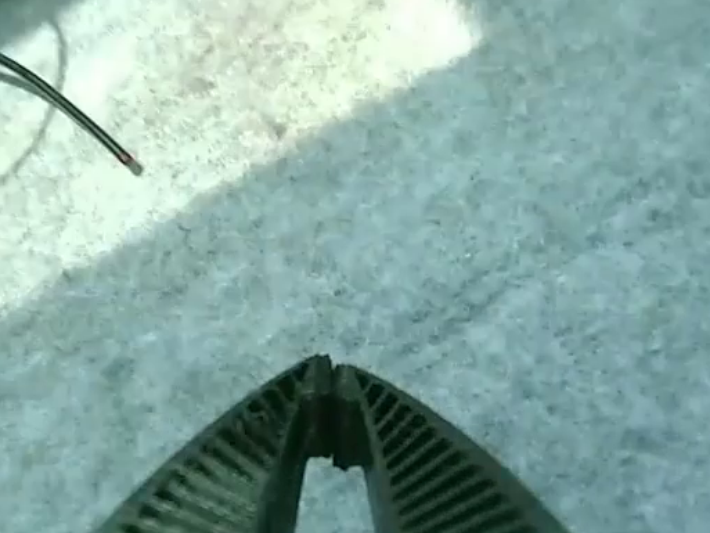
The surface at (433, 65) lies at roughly 18.5 cm from the camera.
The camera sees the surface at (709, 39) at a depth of 16.1 cm.
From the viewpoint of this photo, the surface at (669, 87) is 16.0 cm away.
